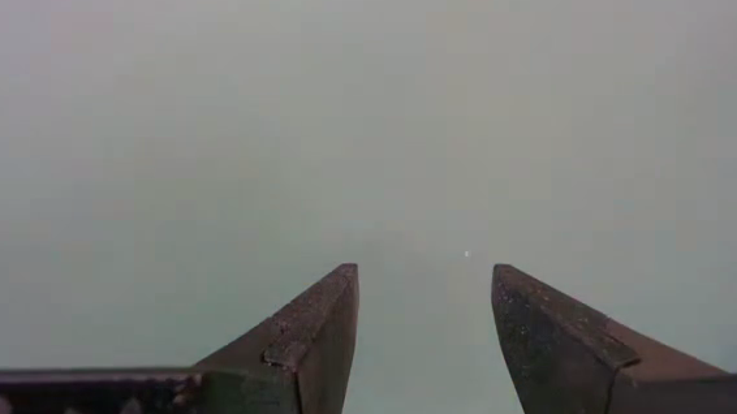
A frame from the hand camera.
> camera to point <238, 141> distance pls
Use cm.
approximately 17.5cm
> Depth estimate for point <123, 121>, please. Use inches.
approximately 6.6in
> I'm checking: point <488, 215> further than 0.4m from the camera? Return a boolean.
false
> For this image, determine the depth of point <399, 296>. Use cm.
approximately 17.8cm
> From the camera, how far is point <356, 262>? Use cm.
approximately 17.6cm
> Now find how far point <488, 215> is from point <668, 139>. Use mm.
approximately 115mm
